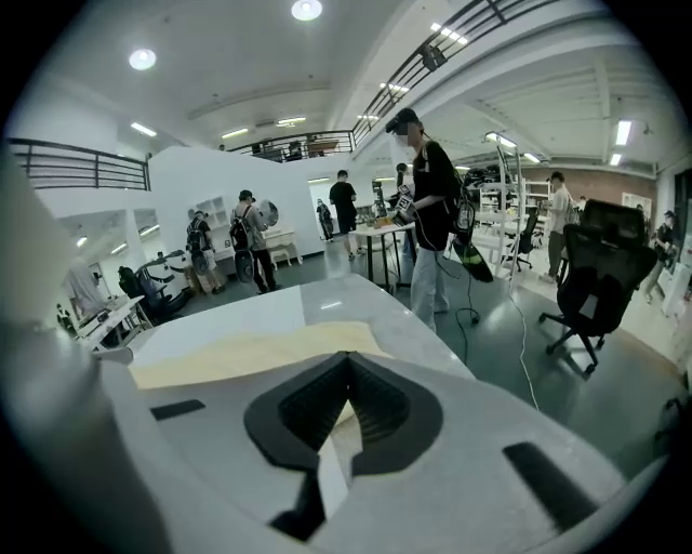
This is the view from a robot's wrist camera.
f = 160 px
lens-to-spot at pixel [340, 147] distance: 5.1 meters.
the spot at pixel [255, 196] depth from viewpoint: 3.4 meters.
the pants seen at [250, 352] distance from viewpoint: 0.3 meters.
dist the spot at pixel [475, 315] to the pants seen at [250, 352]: 1.8 meters.
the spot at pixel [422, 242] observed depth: 1.0 meters.
